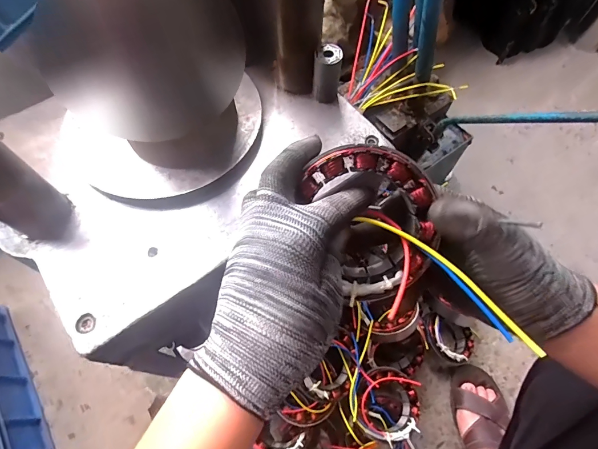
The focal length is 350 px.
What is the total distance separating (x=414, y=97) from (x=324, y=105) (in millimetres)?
199

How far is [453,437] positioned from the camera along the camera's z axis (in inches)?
28.40

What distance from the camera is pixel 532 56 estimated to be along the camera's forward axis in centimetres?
125.6

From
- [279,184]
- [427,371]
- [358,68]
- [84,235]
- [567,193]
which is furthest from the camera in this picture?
[567,193]

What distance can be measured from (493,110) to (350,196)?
3.761 feet

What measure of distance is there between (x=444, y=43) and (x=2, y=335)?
60.63 inches

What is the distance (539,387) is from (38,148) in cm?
70.0

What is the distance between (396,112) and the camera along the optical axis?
0.633 m

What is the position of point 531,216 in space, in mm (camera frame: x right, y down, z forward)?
(661, -22, 1007)

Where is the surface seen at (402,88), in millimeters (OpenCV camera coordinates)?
(178, -234, 609)

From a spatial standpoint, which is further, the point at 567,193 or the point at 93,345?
the point at 567,193

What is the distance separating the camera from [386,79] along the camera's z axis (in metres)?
0.636

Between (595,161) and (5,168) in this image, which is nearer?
(5,168)

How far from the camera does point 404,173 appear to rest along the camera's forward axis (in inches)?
9.82

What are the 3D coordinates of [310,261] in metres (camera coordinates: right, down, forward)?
(0.007, 0.022, 0.212)

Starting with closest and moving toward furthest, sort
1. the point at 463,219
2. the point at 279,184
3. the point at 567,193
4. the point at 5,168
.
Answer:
1. the point at 463,219
2. the point at 279,184
3. the point at 5,168
4. the point at 567,193

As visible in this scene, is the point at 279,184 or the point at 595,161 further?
the point at 595,161

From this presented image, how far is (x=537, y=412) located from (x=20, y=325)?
1020 millimetres

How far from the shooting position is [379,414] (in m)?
0.618

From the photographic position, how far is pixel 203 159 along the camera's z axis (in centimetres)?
46.1

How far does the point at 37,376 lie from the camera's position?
2.515 ft

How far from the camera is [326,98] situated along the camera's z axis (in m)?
0.521
